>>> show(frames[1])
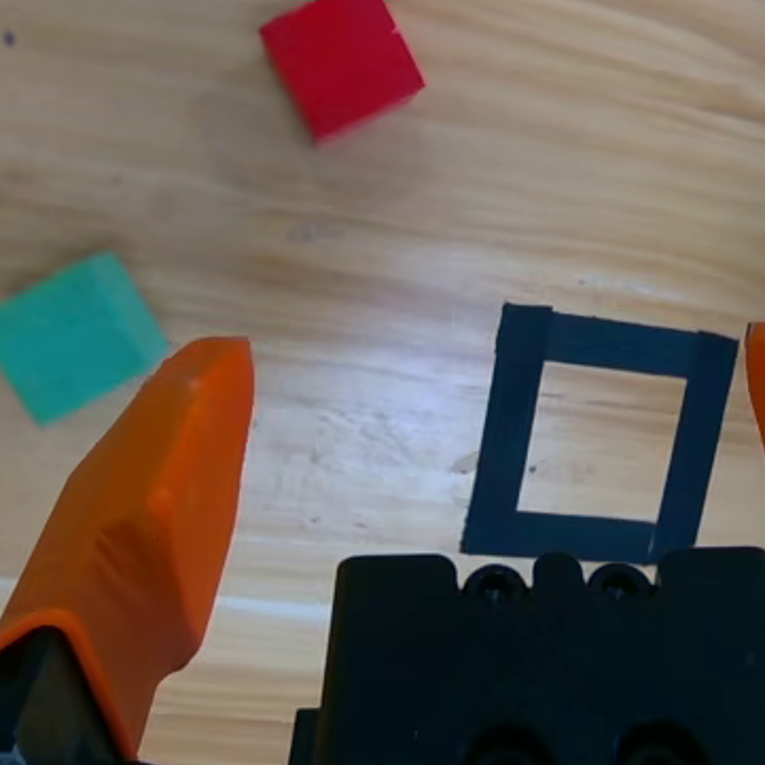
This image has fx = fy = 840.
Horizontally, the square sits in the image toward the left.
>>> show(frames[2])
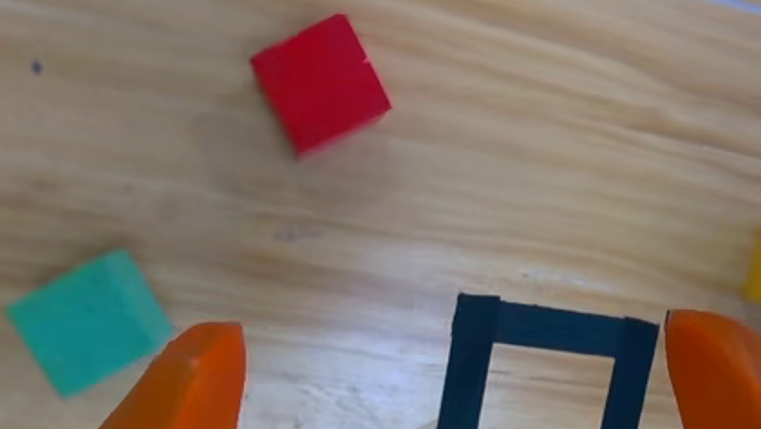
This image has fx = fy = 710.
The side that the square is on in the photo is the left.
